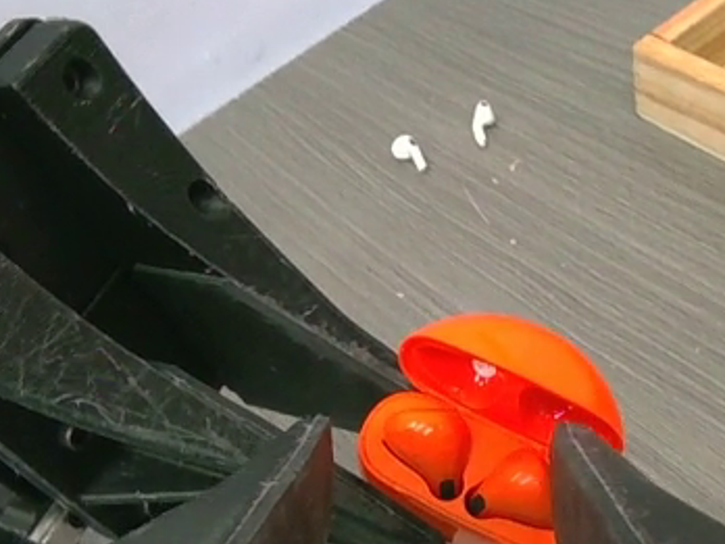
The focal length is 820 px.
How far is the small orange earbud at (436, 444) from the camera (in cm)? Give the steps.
Physical span: about 1.6 cm
Edge pixels: (403, 410), (463, 471)
Span in pixels = sqrt((463 - 403)^2 + (471 - 410)^2) = 86 px
Distance from the camera = focal length * physical span / span in pixels = 820 * 1.6 / 86 = 15.3 cm
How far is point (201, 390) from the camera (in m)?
0.157
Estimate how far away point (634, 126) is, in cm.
51.6
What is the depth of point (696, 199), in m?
0.469
